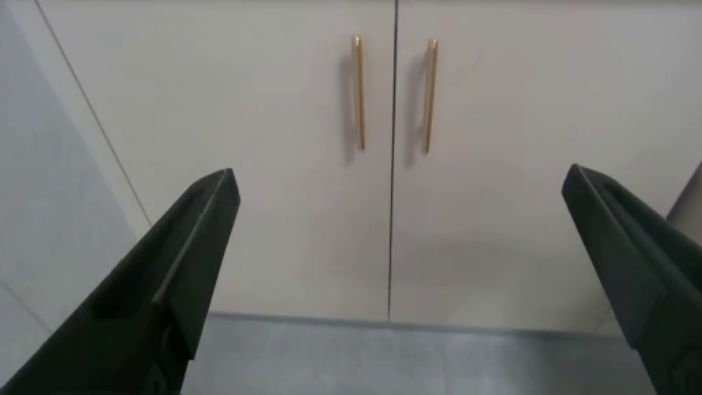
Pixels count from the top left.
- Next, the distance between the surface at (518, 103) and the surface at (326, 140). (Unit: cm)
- approximately 23.9 centimeters
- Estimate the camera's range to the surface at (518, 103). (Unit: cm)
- approximately 51.5 centimeters
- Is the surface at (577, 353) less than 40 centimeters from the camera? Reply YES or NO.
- NO
